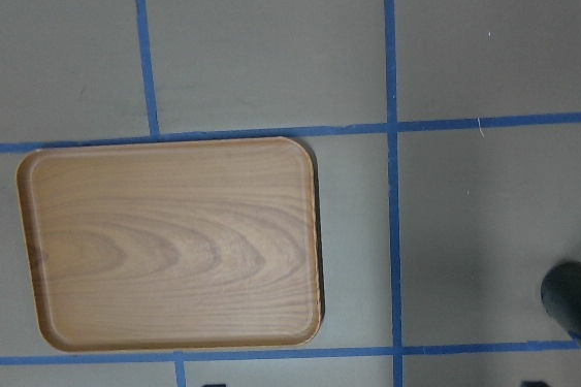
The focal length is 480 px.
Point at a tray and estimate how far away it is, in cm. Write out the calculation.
Pixel: (166, 245)
Edges: (28, 253), (318, 239)
Size in the image = sqrt((318 - 28)^2 + (253 - 239)^2) = 290 px
Actual size ≈ 31.5 cm
Distance = focal length * actual size / size in the image = 480 * 31.5 / 290 = 52.1 cm
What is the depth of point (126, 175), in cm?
49.7
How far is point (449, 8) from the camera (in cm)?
45.9
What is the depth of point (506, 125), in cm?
47.5
